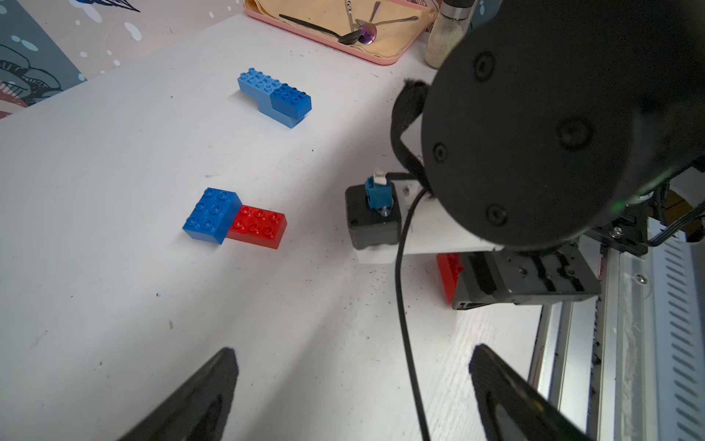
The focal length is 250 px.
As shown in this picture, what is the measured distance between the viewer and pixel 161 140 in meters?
0.343

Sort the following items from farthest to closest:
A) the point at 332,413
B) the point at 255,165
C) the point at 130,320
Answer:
the point at 255,165 → the point at 130,320 → the point at 332,413

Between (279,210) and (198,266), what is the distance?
0.099 m

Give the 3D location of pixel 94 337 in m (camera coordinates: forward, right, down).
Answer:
(0.215, -0.224, 0.100)

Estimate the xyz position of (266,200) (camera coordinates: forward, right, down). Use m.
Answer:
(0.299, -0.103, -0.017)

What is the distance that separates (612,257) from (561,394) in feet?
0.541

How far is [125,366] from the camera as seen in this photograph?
0.675ft

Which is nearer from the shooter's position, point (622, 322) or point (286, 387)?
point (286, 387)

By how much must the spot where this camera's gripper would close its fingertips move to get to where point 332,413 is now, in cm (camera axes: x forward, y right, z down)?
(10.0, -1.4, 9.6)

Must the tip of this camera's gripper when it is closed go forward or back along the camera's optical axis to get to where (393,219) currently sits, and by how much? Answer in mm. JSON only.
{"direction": "forward", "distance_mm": 63}

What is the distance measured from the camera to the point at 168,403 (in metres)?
0.068

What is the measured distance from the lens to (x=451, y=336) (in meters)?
0.228

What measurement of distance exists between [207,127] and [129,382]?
0.974 feet

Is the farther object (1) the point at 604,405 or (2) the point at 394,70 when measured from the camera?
(2) the point at 394,70

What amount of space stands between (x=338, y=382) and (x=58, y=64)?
0.625m

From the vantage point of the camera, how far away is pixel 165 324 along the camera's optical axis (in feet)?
0.734

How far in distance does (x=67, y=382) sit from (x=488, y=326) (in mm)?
362

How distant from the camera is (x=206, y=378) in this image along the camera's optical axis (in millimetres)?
77

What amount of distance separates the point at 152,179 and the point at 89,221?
7.3cm

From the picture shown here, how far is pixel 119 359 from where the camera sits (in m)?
0.208

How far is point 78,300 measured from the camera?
9.09 inches

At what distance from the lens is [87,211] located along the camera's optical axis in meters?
0.280

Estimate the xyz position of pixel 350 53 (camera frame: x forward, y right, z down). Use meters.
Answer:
(0.484, 0.000, -0.298)

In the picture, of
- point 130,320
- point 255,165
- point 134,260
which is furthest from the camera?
point 255,165

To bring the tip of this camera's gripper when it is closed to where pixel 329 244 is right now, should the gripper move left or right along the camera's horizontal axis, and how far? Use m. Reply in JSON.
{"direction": "left", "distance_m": 0.024}

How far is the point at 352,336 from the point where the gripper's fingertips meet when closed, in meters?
0.140

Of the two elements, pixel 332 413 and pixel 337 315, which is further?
pixel 337 315
